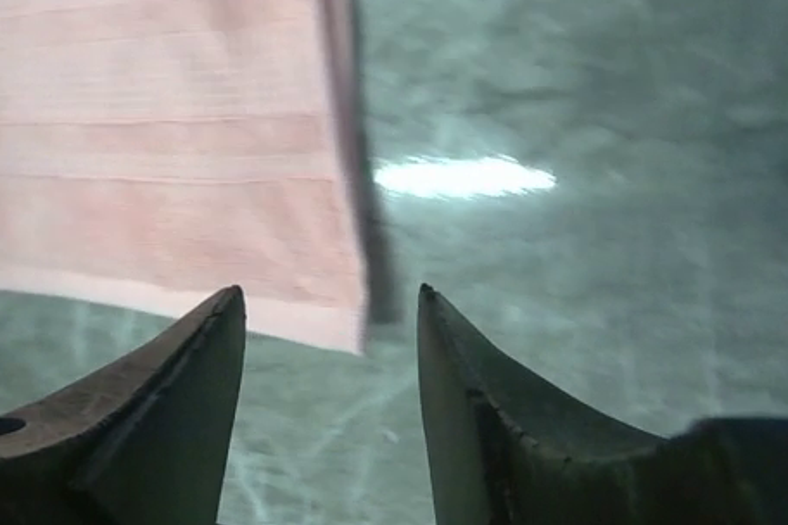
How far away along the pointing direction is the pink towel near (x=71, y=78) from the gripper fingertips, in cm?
It's 13.8 cm.

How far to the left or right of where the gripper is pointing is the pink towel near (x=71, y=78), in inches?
For the pink towel near (x=71, y=78): 4.3 in to the left.

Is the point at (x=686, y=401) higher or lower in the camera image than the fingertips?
The point at (x=686, y=401) is lower in the camera image.

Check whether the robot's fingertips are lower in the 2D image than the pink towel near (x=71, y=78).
Yes.

